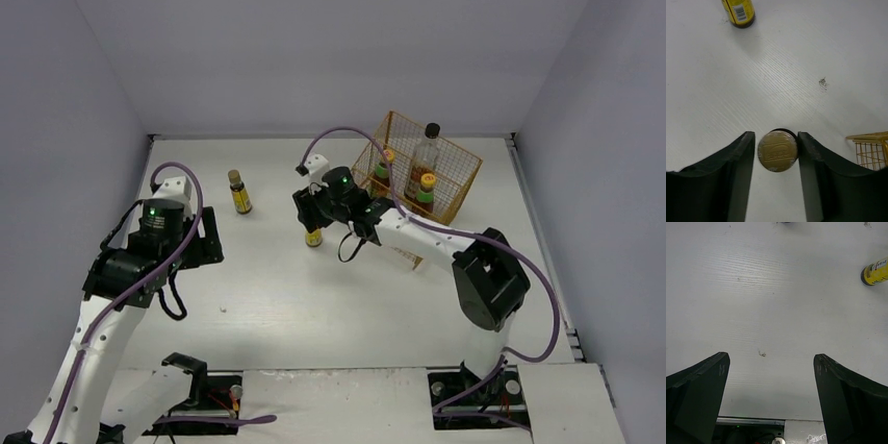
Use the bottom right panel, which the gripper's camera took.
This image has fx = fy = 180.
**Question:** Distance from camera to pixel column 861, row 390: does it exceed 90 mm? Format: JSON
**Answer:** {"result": false}

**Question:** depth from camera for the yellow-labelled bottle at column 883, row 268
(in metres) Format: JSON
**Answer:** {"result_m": 0.319}

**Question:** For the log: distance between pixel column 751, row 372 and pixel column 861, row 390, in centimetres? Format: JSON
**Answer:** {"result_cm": 32.1}

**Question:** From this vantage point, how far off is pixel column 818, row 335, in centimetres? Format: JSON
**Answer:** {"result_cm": 38.6}

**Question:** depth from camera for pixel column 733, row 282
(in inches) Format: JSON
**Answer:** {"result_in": 14.4}

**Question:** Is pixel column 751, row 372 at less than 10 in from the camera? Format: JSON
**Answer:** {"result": false}

